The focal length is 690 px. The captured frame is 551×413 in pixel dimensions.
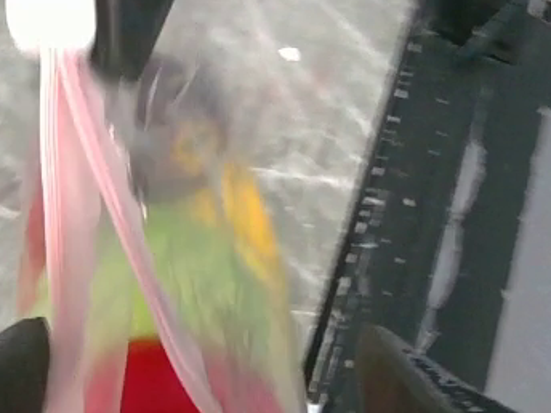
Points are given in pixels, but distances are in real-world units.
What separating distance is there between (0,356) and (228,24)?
0.387m

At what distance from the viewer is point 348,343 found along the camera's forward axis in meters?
0.441

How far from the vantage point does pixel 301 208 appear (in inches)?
17.92

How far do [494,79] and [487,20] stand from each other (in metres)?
0.042

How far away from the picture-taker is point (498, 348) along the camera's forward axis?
18.47 inches

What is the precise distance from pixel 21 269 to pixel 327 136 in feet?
0.708

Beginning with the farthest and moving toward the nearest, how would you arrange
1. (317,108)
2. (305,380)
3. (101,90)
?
(317,108) → (305,380) → (101,90)

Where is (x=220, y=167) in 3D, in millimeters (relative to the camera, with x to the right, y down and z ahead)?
(-36, -24, 442)

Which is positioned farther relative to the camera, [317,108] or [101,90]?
[317,108]

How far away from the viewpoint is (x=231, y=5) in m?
0.476

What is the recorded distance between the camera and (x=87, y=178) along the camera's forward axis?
0.448 feet

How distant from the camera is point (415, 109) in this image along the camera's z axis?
0.496 meters

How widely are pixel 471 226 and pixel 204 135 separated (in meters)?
0.194

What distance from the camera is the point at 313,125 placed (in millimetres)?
472

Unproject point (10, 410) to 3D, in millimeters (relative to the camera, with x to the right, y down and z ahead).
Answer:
(-46, 36, 116)

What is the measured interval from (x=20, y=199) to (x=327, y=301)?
200 millimetres

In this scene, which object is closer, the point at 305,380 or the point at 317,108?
the point at 305,380

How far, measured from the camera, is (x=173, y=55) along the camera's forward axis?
1.492 feet

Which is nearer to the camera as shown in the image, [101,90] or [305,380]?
[101,90]

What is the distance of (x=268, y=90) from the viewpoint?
0.469 m

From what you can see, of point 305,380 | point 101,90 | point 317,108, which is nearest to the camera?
point 101,90

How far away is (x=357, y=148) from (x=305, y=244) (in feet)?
0.259

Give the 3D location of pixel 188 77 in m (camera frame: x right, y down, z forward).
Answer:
(-0.058, -0.083, 0.454)
